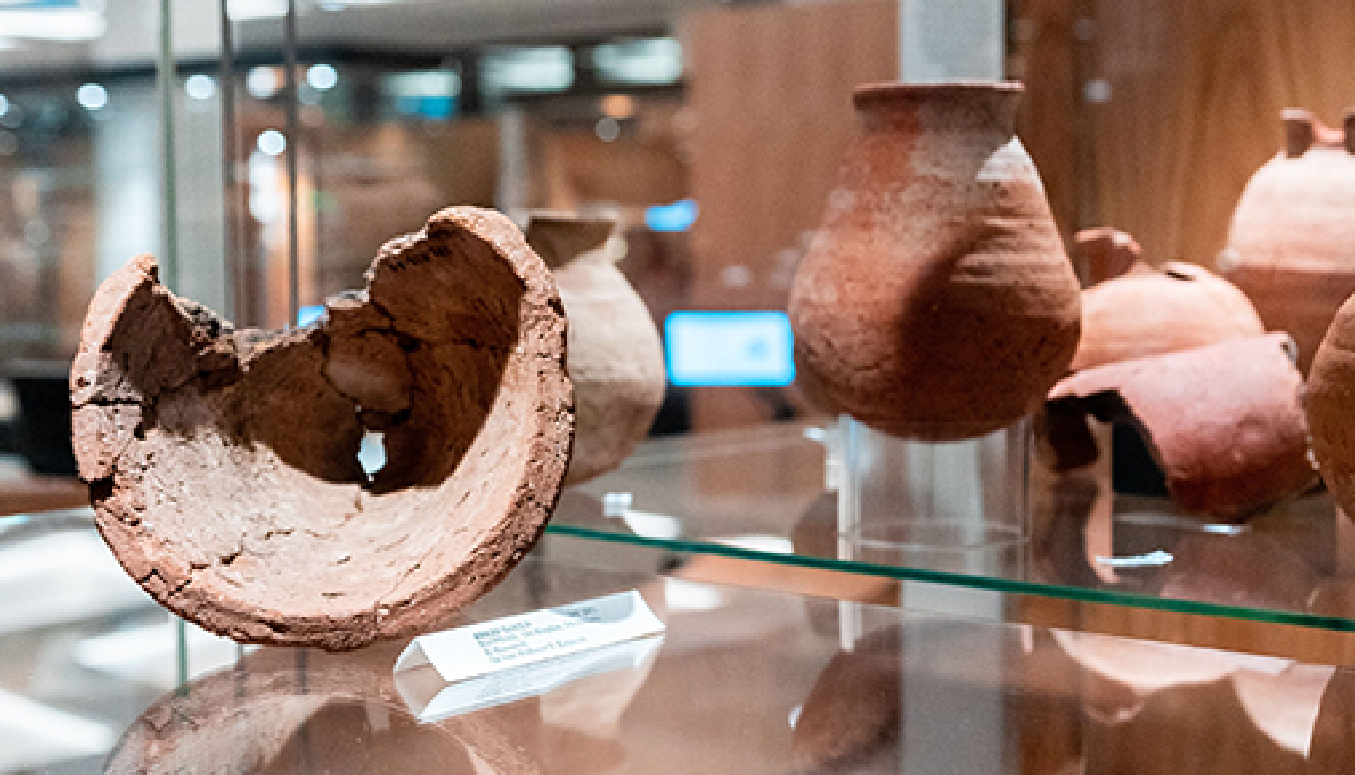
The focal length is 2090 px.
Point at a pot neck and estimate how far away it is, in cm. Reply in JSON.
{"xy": [939, 105], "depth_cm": 89.2}
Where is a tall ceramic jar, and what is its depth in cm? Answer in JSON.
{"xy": [936, 271], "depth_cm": 87.5}
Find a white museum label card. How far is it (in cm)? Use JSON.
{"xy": [533, 637], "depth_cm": 83.3}
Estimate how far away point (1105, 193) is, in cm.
109.0
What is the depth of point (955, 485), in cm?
93.6
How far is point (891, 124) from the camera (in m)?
0.902
